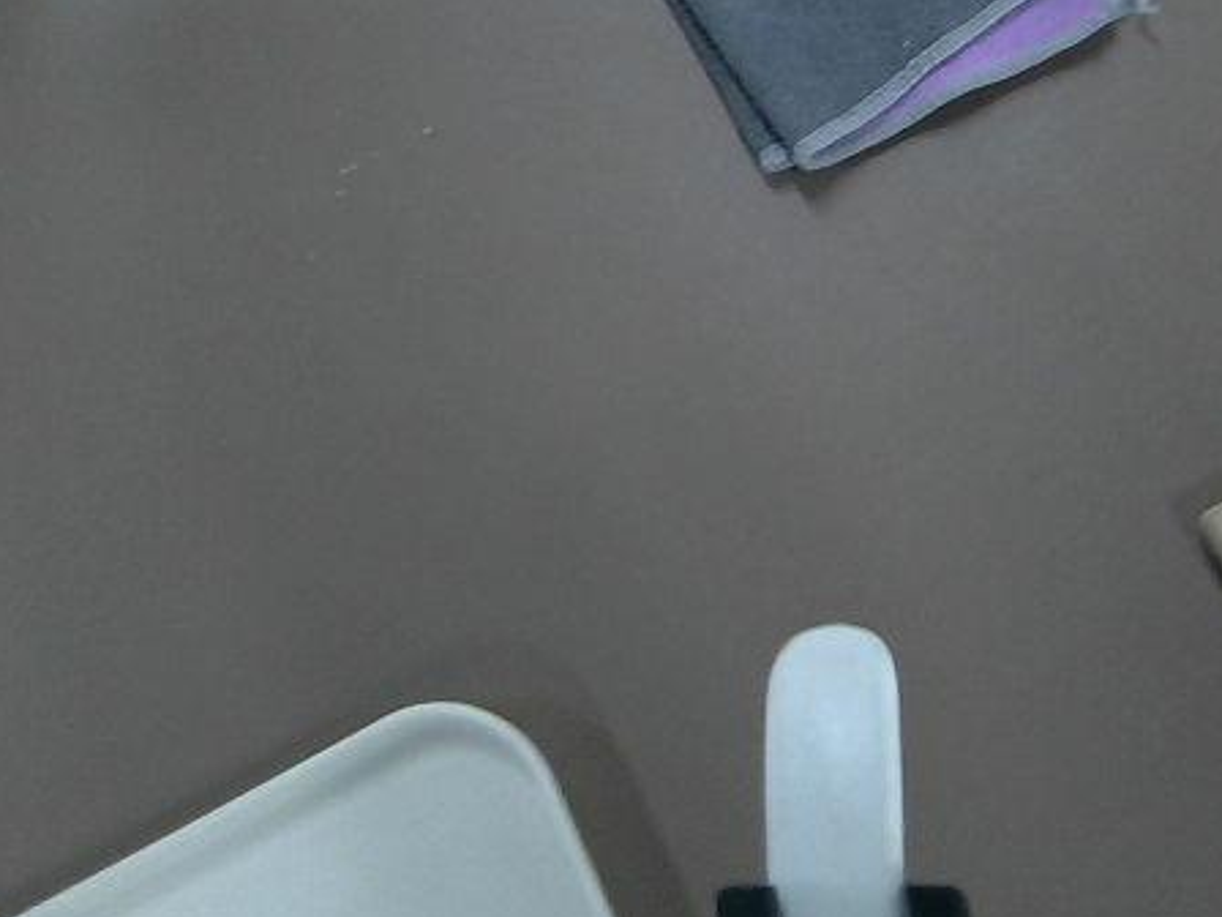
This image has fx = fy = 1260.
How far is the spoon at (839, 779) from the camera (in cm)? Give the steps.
Actual size ~ 1.7 cm
Edges: (764, 783), (901, 777)
Apparent size = sqrt((901 - 764)**2 + (783 - 777)**2) = 137 px
Distance from the camera = focal length * actual size / apparent size = 1260 * 1.7 / 137 = 15.6 cm
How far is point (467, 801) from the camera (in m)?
0.337
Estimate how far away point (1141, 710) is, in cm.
31.7
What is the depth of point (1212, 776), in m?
0.309
